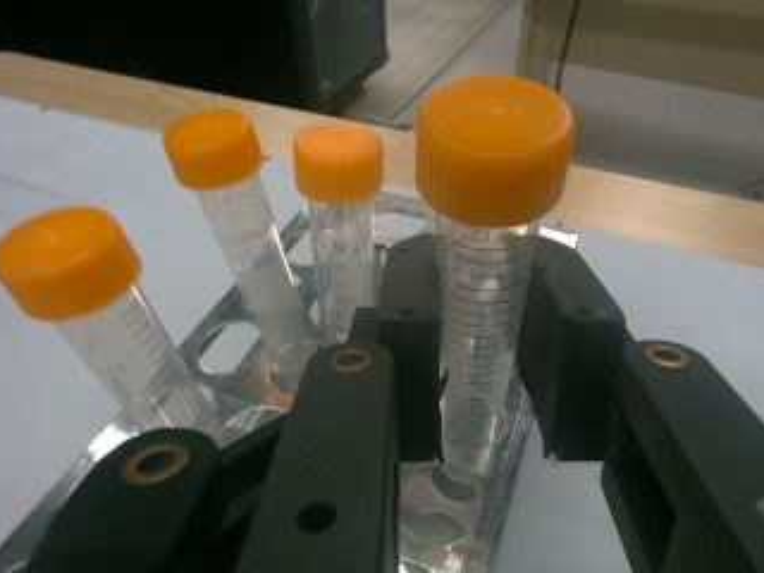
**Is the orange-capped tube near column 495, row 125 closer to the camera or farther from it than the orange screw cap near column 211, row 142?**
closer

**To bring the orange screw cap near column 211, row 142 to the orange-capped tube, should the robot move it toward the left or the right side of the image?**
right

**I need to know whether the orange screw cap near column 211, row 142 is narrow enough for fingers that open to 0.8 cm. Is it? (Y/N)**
N

